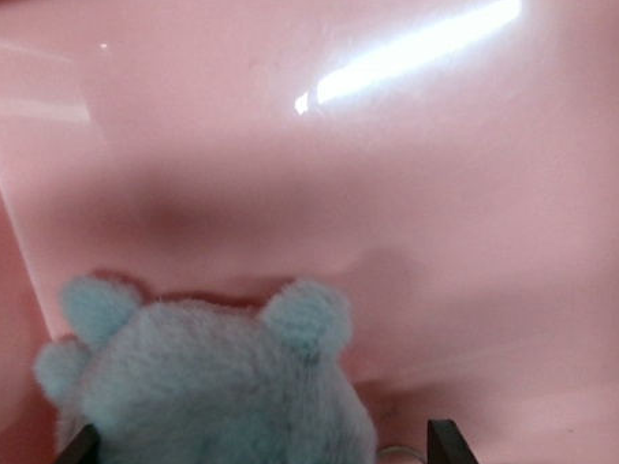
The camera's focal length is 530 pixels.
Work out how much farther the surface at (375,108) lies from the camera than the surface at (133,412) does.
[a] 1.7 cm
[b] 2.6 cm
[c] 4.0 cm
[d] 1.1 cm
[c]
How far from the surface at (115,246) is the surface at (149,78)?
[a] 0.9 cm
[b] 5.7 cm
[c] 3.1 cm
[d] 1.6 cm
[b]
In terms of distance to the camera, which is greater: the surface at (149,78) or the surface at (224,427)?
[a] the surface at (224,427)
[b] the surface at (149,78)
[b]
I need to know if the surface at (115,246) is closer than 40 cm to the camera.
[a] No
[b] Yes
[b]
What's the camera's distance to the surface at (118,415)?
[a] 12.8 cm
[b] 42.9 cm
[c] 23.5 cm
[a]
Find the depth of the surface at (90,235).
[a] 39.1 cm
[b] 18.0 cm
[b]
